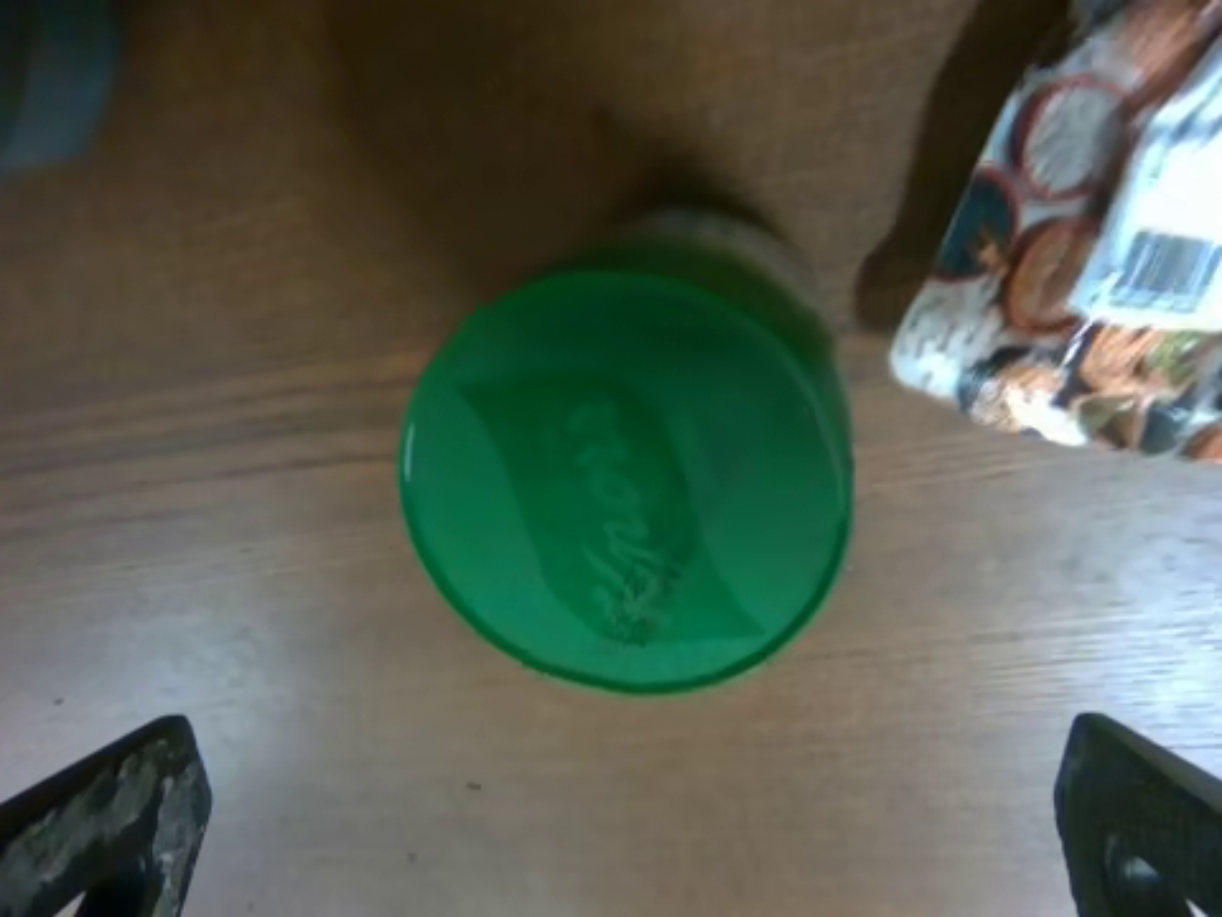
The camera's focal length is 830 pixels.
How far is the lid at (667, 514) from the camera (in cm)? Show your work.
Actual size ≈ 6.4 cm
Opposite edges: (538, 278), (751, 667)
Size in pixels = sqrt((751 - 538)^2 + (667 - 278)^2) = 443 px
Distance from the camera = focal length * actual size / size in pixels = 830 * 6.4 / 443 = 12.0 cm
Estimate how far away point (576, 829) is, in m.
0.26
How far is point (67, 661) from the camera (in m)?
0.27
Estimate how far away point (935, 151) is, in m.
0.17
